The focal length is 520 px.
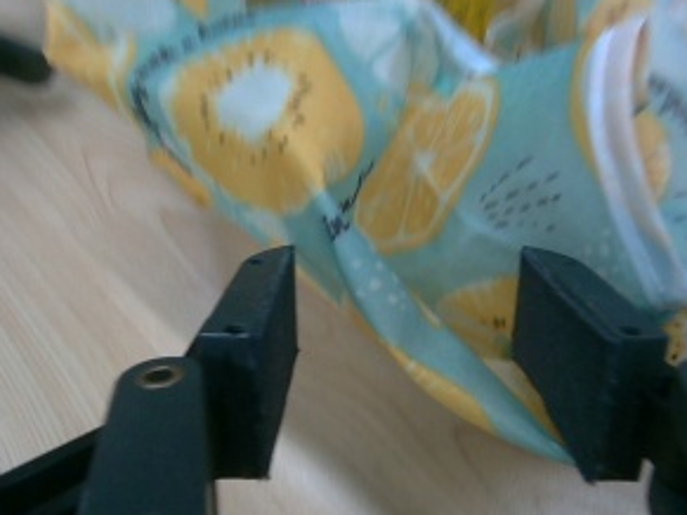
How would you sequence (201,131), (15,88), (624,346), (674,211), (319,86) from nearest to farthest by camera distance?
(624,346) < (674,211) < (319,86) < (201,131) < (15,88)

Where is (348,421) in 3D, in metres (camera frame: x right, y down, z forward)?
(0.002, 0.052, 0.164)

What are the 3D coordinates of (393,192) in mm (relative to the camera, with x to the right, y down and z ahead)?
(11, -15, 117)

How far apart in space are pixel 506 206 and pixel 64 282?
0.627ft

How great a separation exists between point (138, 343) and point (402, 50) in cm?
14.0

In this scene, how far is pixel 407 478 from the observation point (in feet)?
0.496

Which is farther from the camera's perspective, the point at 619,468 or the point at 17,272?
the point at 17,272

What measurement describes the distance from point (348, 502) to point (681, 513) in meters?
0.104

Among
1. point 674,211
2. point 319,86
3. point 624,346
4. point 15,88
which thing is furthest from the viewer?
point 15,88

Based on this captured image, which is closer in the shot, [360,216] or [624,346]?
[624,346]

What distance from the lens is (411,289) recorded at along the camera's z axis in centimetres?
11.7

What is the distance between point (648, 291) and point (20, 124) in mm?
318

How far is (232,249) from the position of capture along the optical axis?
0.213 m

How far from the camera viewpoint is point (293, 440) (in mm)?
163

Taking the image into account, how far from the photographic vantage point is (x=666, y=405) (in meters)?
0.067

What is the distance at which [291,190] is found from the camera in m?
0.122

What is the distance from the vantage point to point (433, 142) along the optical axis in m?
0.109

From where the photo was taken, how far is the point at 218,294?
201mm

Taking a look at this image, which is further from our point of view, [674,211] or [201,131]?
[201,131]

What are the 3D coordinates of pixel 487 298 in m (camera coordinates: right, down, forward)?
(0.030, 0.008, 0.104)

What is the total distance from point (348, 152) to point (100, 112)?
0.207 metres

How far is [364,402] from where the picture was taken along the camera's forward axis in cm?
16.7

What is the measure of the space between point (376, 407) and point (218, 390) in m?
0.101
